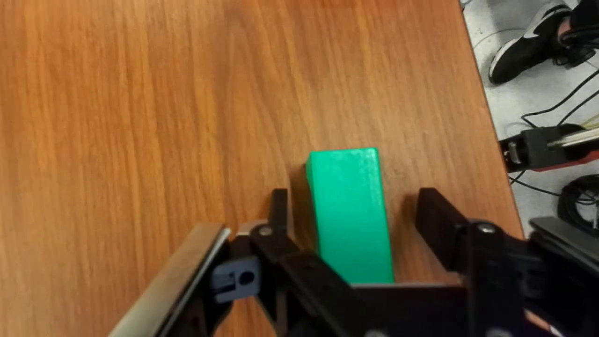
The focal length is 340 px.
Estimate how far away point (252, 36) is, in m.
0.19
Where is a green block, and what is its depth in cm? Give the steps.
Pixel: (342, 170)
Edge pixels: (316, 221), (385, 213)
Span in pixels = √((385 − 316)² + (221 − 213)²) = 69 px
Actual span ≈ 3.1 cm
Distance = focal length × actual span / span in pixels = 340 × 3.1 / 69 = 15.3 cm
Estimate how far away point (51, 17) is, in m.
0.18
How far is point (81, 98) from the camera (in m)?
0.18
